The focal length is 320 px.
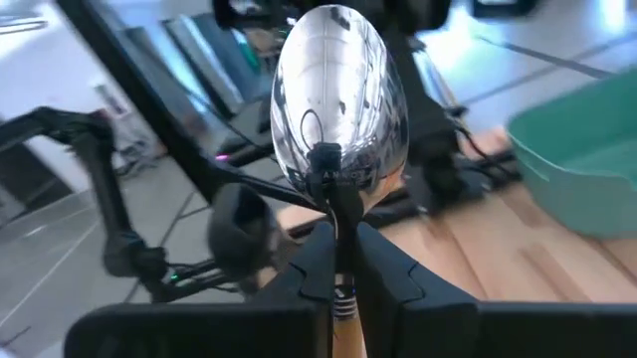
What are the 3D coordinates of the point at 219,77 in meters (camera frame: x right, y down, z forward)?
(-1.379, -1.477, 4.613)

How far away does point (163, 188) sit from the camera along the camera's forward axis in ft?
13.34

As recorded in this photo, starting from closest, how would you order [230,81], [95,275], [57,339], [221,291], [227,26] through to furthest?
[227,26] → [221,291] → [57,339] → [95,275] → [230,81]

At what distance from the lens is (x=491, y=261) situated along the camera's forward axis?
43.7cm

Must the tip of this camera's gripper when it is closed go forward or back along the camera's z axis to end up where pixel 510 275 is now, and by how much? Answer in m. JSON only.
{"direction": "forward", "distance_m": 0.299}

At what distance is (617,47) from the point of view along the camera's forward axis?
2.28 metres

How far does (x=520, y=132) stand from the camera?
0.47m

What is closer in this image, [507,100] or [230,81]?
[507,100]

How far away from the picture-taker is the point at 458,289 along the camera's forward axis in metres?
0.06

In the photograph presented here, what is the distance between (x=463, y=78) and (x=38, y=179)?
5822 mm

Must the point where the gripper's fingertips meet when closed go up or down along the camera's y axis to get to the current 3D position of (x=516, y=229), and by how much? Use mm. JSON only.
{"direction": "down", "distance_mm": 52}

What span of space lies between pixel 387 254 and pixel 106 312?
0.06m

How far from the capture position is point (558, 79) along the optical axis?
228.1 centimetres

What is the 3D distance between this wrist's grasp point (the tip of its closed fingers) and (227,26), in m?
0.15

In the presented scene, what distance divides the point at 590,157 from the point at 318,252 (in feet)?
1.96

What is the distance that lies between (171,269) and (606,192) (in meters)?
0.73

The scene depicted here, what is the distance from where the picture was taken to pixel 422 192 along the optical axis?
57.3 cm

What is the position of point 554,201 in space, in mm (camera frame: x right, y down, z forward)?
(309, 27, 413)

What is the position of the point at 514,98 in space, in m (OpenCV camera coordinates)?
(1.440, -0.590, 2.326)

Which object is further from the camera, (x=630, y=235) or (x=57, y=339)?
(x=57, y=339)

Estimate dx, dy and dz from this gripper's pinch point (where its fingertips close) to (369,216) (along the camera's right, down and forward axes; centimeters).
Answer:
(8.6, 4.6, 46.7)

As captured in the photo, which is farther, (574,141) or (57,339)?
(57,339)

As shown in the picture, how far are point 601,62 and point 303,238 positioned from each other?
2716 millimetres

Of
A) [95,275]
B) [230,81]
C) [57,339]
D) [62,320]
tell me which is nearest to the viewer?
[57,339]

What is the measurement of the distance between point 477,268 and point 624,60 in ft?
8.75

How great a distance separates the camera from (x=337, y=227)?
0.330 ft

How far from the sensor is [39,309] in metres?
2.83
